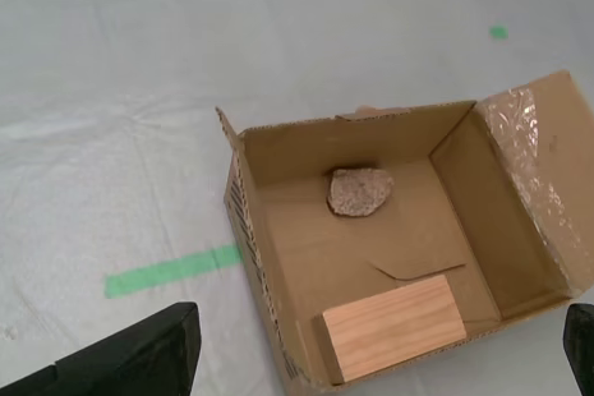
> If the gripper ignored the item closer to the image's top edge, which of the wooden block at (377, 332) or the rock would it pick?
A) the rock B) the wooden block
B
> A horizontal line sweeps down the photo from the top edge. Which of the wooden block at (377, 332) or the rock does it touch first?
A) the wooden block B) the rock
B
